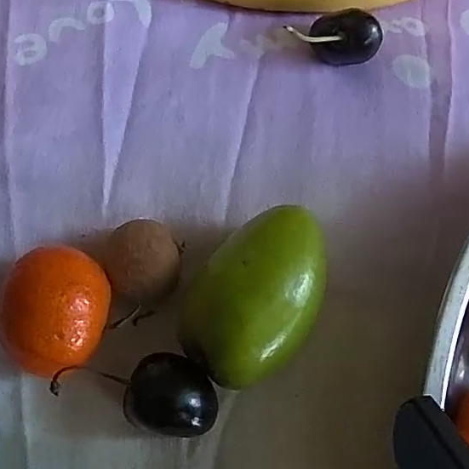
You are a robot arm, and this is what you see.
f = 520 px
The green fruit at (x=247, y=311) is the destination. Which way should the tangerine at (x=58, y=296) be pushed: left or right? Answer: right
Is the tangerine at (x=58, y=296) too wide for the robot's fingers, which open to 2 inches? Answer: no
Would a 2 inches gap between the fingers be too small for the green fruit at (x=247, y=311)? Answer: no
